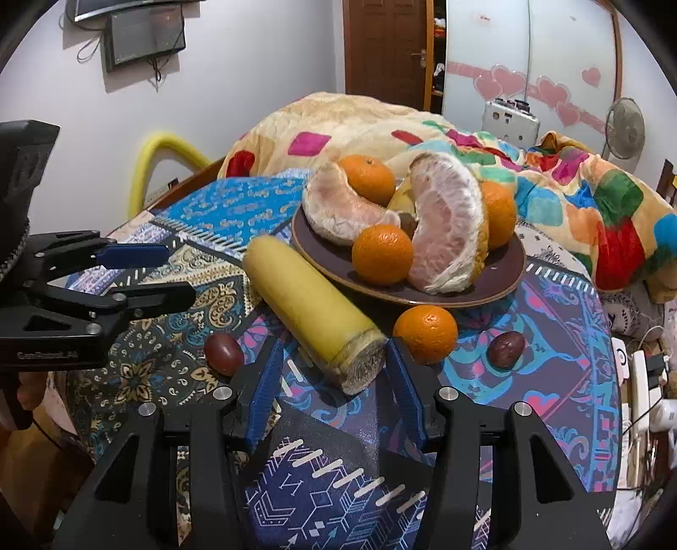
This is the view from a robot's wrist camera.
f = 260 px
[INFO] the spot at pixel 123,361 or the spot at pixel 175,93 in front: the spot at pixel 123,361
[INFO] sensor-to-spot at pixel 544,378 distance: 11.3 cm
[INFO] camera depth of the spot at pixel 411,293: 15.3 cm
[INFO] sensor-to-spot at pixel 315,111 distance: 61.0 cm
